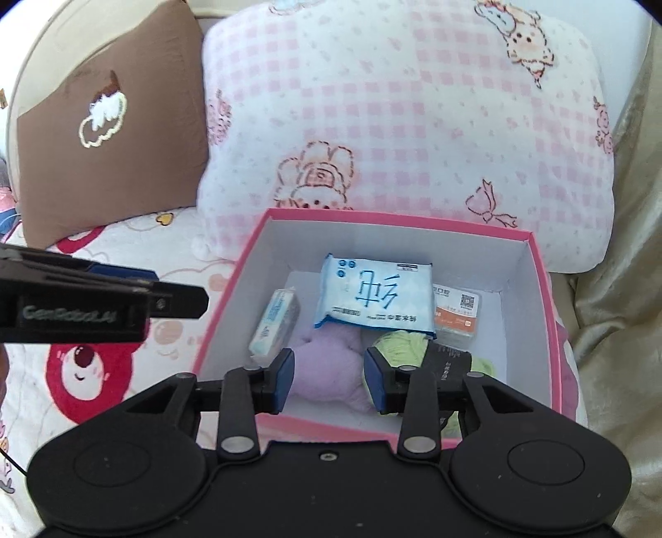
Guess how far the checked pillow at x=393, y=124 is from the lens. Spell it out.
Thirty-one centimetres.

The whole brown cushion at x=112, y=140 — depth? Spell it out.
Thirty-eight centimetres.

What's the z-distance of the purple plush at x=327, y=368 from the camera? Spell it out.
Twenty-eight centimetres.

